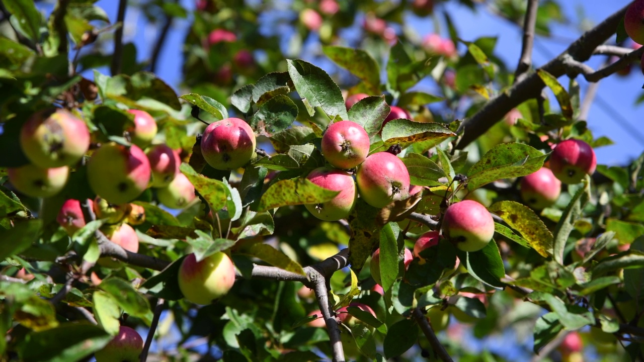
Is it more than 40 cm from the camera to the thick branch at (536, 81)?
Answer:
Yes.
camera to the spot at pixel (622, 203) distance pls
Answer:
91.2 cm.
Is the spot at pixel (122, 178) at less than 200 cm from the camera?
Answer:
Yes.
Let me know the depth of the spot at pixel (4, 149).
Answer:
59.5 cm.
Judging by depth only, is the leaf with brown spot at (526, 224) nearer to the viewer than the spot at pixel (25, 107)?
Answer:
No.
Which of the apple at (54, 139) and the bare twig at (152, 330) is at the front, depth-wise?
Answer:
The apple.
